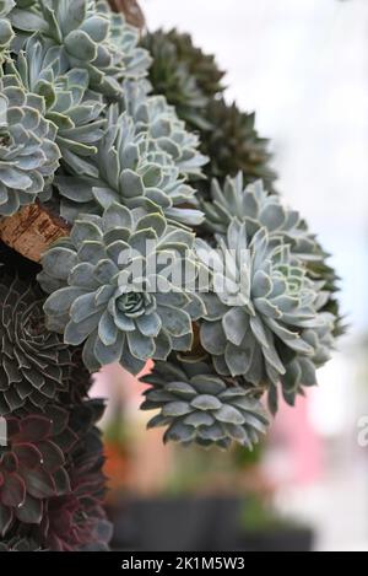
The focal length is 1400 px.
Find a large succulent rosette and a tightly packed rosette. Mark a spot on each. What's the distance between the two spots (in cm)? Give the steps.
Large succulent rosette: pixel (123, 288), depth ≈ 110.3 cm
Tightly packed rosette: pixel (260, 307), depth ≈ 115.4 cm
Gap in the image plane ≈ 11.2 cm
Depth gap = 115.4 - 110.3 = 5.1 cm
Distance = sqrt(gap in the image plane^2 + depth gap^2) = sqrt(11.2^2 + 5.1^2) = 12.3 cm
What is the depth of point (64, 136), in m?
1.145
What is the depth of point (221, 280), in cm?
114.9
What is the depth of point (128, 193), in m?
1.147
